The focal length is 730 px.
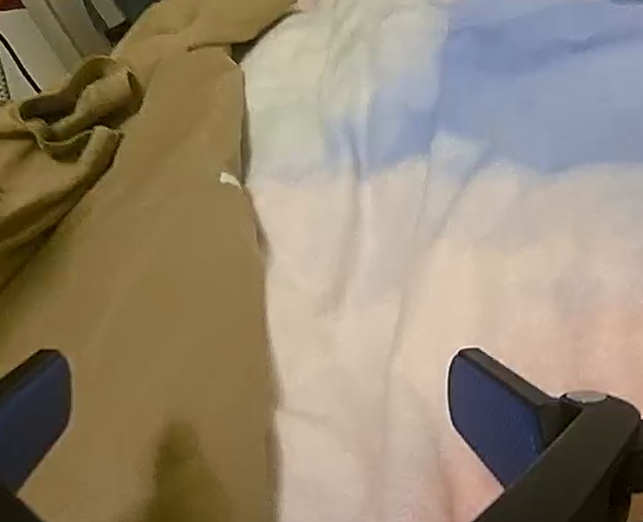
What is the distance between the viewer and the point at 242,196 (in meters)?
0.276

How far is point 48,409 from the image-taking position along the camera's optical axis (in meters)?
0.111

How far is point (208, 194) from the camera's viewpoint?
28.0cm

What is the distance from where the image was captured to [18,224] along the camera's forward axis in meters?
0.312

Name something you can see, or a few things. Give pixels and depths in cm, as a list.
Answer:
- bedspread (641,69): 23.9 cm
- trousers (102,247): 27.9 cm

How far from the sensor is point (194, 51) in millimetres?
361

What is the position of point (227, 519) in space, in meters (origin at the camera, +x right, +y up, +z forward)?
(-0.022, -0.065, 0.173)

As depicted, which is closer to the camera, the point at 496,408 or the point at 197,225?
the point at 496,408

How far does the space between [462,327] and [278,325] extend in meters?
0.062

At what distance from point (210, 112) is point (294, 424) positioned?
0.572ft

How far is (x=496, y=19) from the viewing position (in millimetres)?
302

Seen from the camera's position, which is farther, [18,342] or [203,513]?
[18,342]

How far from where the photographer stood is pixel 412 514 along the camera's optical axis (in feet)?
0.531

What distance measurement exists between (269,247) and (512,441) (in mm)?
165

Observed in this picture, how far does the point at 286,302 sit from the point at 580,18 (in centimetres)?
17.0

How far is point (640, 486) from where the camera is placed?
0.084 m

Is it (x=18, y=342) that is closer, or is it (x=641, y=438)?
(x=641, y=438)

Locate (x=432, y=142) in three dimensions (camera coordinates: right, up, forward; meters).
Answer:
(0.041, 0.043, 0.266)
